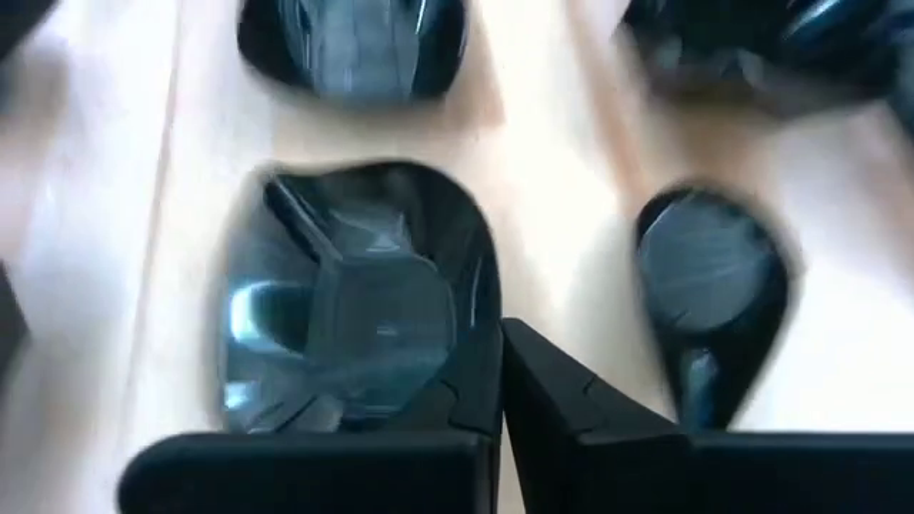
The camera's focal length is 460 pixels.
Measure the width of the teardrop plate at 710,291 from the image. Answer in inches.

About 1.7 inches.

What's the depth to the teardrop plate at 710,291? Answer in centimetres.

Roughly 14.1 centimetres from the viewpoint.

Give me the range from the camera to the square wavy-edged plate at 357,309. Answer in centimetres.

14.5 centimetres or so.

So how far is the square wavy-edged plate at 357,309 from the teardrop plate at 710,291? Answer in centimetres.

It's about 10.9 centimetres.

